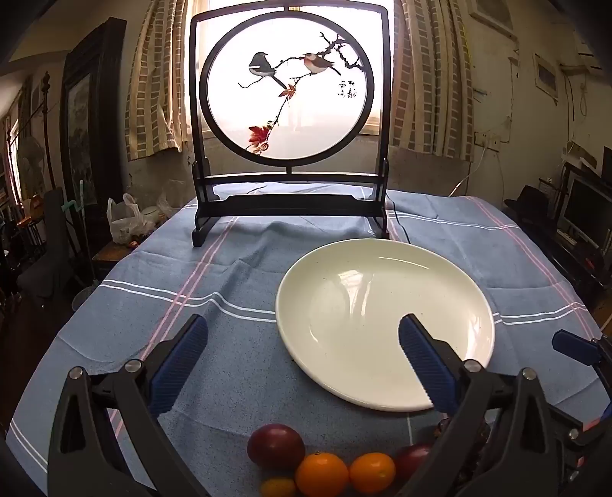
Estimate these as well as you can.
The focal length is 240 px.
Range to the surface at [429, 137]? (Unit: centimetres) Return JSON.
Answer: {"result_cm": 76.6}
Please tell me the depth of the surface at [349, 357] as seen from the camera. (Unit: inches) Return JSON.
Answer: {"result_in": 8.2}
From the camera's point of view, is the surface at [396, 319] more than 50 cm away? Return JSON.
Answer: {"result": false}
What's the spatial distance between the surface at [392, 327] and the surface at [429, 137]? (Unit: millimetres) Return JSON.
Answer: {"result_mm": 863}
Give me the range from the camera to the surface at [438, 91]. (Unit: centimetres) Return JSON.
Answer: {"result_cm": 67.4}
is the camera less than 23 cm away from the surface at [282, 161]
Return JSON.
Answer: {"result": false}
